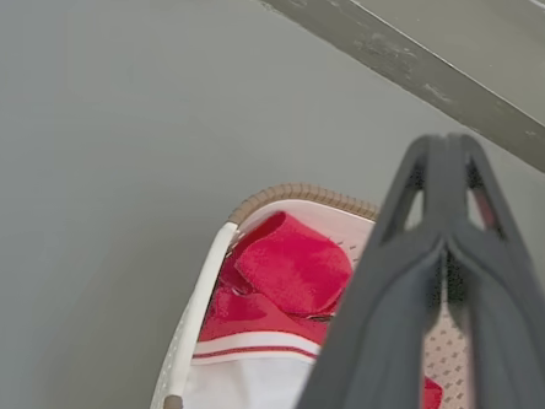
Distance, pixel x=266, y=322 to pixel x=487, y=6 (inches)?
24.5 in
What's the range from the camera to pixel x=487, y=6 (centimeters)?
83.1 cm
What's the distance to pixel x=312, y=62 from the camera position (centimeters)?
72.7 cm
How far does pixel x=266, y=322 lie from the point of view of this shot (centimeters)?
45.0 cm
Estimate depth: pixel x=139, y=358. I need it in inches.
20.2 in
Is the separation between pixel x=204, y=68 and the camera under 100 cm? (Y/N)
Y
